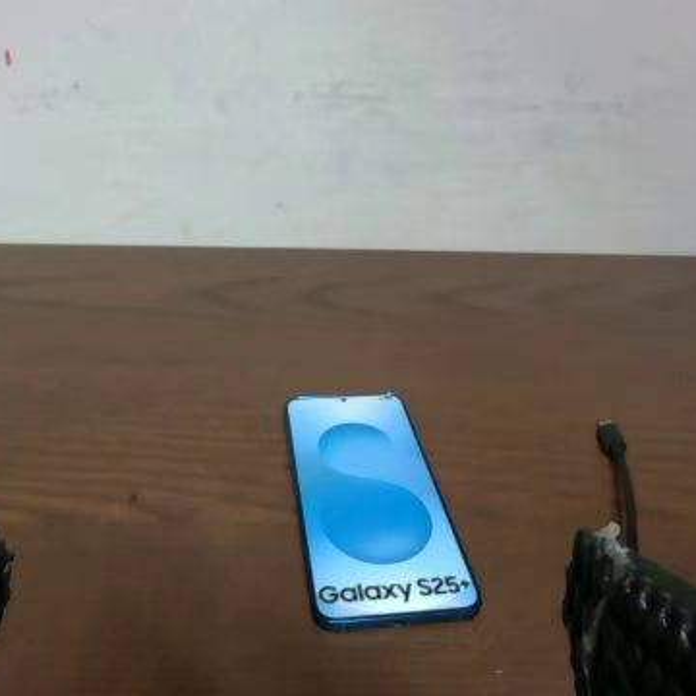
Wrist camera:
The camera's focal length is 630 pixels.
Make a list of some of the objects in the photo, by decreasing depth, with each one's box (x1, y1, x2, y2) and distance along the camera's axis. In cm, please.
- black cable: [595, 421, 638, 551]; 37.2 cm
- blue smartphone: [286, 394, 481, 630]; 29.6 cm

